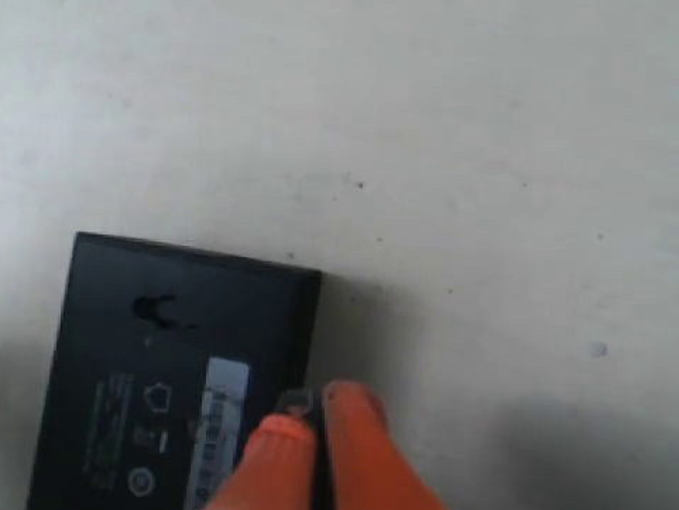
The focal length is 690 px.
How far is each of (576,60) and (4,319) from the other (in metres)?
0.154

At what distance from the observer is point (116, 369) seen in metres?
0.144

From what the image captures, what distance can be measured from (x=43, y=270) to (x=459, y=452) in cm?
11.4

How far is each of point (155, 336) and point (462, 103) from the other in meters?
0.084

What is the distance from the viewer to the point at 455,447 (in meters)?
0.155

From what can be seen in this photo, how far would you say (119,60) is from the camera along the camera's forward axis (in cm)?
17.8

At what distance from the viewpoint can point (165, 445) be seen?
140 mm

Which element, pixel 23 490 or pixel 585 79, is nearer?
pixel 585 79

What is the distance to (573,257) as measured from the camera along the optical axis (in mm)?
151

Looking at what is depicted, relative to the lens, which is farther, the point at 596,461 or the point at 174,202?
the point at 174,202

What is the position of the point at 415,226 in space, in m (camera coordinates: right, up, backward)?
(0.017, 0.006, -0.159)

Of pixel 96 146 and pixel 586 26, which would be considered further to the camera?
pixel 96 146

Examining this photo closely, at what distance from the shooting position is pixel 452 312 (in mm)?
156

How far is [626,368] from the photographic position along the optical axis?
0.148 m

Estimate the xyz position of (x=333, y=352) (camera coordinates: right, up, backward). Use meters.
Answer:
(-0.001, -0.023, -0.161)

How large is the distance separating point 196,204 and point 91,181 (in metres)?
0.030

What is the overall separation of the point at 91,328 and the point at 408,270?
70mm

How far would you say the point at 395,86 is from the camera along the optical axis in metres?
0.161

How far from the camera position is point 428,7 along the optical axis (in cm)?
16.0

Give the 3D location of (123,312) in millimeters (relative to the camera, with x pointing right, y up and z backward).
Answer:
(-45, -12, -144)
